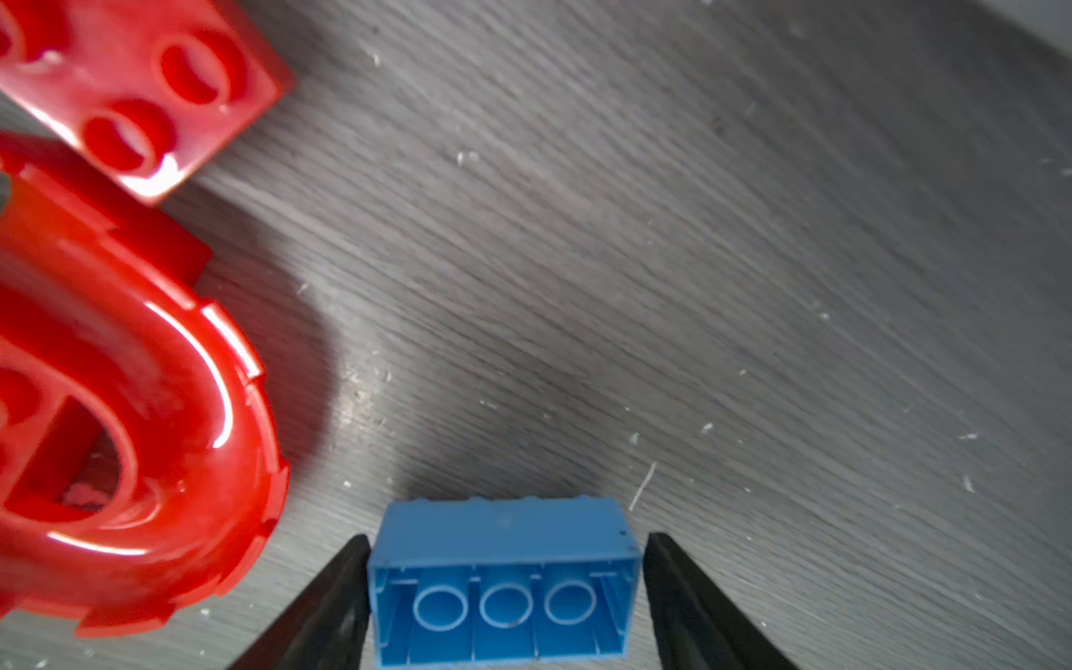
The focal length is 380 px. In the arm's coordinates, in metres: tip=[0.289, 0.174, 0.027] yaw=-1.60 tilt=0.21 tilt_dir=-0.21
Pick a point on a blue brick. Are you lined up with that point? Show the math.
Blue brick: at (504, 579)
Going straight down, the gripper lands at: (510, 552)
Gap right in the image ≈ -0.002 m
Gap up in the image ≈ 0.004 m
Image right, in the arm's axes = (cos(yaw), sin(yaw)) = (cos(-1.60), sin(-1.60)) = (-0.029, -1.000)
Image up, in the arm's axes = (-sin(yaw), cos(yaw)) = (1.000, -0.029)
Move = gap right × image right + gap up × image up = -0.002 × (-0.029, -1.000) + 0.004 × (1.000, -0.029) = (0.004, 0.002) m
Target = tip + move = (0.289, 0.174) + (0.004, 0.002) = (0.293, 0.176) m
Distance to move = √(0.004² + 0.002²) = 0.004 m
Lined up (within 0.02 m)? 0.004 < 0.02, so yes
